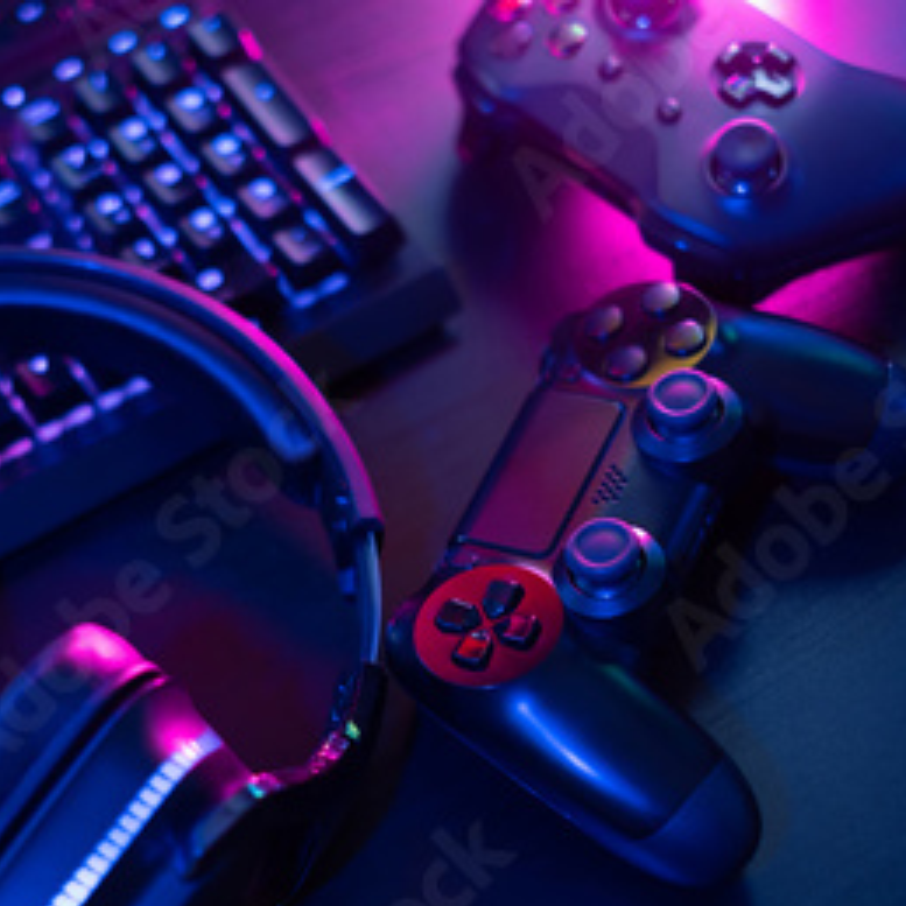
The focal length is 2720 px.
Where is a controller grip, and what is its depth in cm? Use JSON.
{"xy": [603, 760], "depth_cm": 64.0}
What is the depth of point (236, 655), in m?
0.71
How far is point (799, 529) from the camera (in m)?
0.71
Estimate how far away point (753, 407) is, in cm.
69.5
